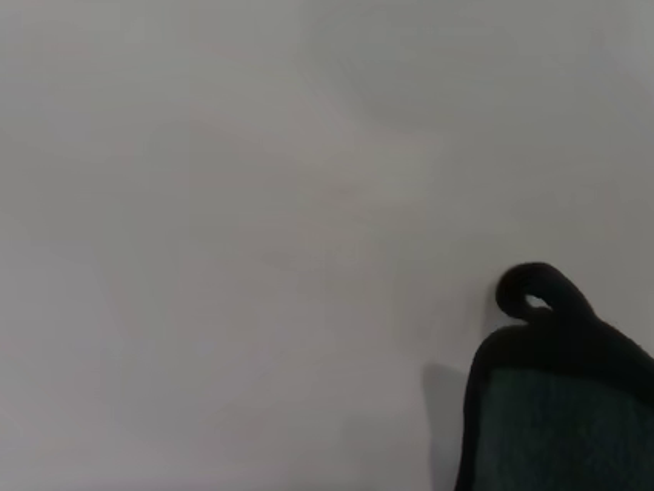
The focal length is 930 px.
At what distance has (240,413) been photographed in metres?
0.240

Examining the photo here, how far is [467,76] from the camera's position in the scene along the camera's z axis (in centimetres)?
29.0

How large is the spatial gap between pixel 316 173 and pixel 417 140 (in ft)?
0.107

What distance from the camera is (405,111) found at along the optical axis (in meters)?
0.283

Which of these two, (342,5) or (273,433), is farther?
(342,5)

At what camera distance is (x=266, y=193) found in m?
0.269

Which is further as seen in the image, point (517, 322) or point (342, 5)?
point (342, 5)

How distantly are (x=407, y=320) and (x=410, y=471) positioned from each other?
40 mm

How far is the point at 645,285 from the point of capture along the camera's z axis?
0.258 metres

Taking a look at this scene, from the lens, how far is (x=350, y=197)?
0.269 m

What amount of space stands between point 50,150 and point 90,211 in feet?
0.079

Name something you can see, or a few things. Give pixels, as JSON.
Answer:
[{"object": "rag", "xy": [593, 462]}]

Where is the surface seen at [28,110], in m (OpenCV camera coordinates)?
(-0.087, -0.040, 0.280)

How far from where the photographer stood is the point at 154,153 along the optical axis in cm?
27.4

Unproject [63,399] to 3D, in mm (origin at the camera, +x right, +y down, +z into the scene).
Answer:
(-66, 38, 241)

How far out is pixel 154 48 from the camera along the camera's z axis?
291 millimetres
